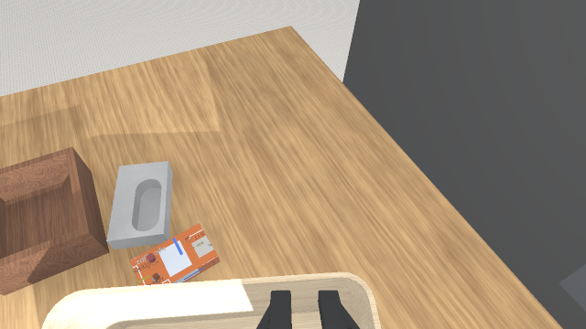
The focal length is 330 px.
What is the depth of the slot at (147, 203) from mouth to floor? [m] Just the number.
0.019

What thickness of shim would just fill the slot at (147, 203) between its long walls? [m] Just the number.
0.030

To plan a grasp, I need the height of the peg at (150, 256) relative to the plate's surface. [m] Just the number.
0.007

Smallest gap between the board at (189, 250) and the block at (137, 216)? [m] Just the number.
0.006

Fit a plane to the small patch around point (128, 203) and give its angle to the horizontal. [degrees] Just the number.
1

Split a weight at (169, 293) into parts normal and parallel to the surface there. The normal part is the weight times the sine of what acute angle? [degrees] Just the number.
1

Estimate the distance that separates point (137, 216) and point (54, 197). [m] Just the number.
0.107

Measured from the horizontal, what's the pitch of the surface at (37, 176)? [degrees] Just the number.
90

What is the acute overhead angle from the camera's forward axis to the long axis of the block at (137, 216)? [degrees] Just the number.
13

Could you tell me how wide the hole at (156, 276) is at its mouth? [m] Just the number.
0.008

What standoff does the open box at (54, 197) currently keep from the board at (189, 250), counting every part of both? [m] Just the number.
0.036

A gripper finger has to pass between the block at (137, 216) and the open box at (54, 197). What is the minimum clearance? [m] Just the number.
0.006

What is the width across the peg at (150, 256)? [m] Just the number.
0.008

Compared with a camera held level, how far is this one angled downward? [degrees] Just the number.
53

